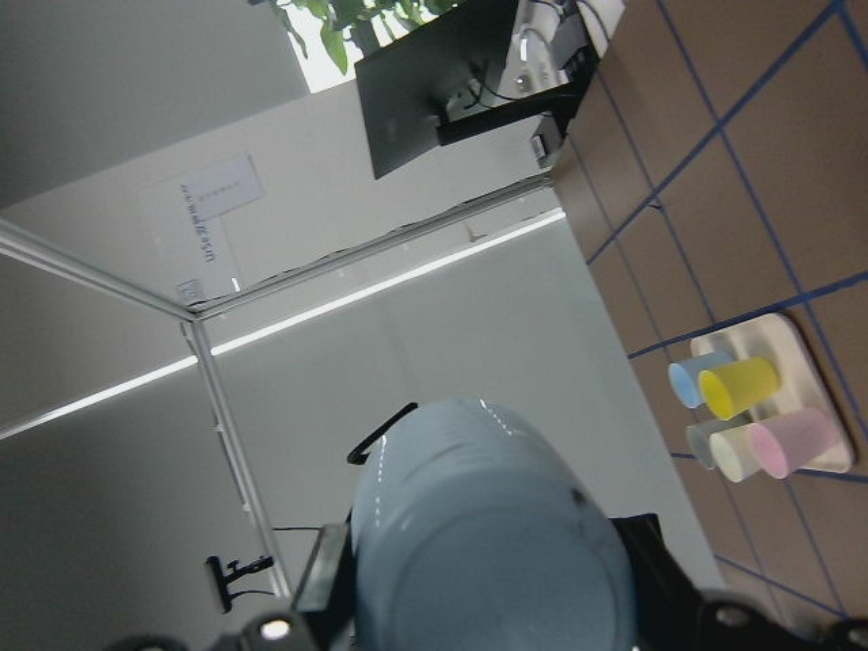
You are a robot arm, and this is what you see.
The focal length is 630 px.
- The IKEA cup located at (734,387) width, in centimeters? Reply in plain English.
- Best guess: 6.4 centimeters.
